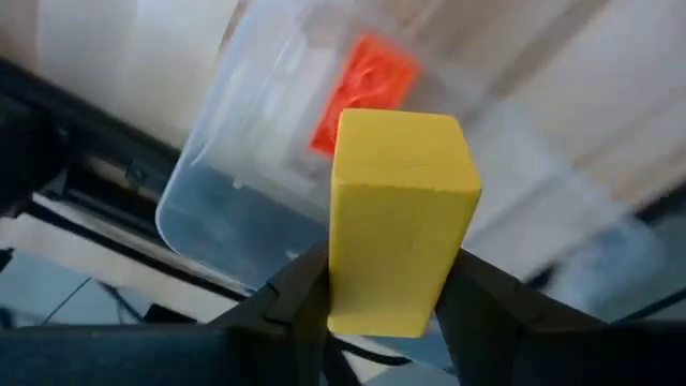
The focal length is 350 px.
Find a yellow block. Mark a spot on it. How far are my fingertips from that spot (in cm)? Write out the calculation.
Where the fingertips would meet: pixel (378, 256), depth: about 11.0 cm
Yellow block: pixel (399, 214), depth: about 7.2 cm
Forward = object depth - fingertip depth = 7.2 - 11.0 = -3.8 cm
Right of the fingertips: about 0.1 cm
Down from the fingertips: about -1.5 cm
Total distance = sqrt(forward^2 + right^2 + down^2) = sqrt((-3.8)^2 + 0.1^2 + (-1.5)^2) = 4.1 cm
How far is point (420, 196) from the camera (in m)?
0.068
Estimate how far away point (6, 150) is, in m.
0.178
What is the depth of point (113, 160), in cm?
21.9
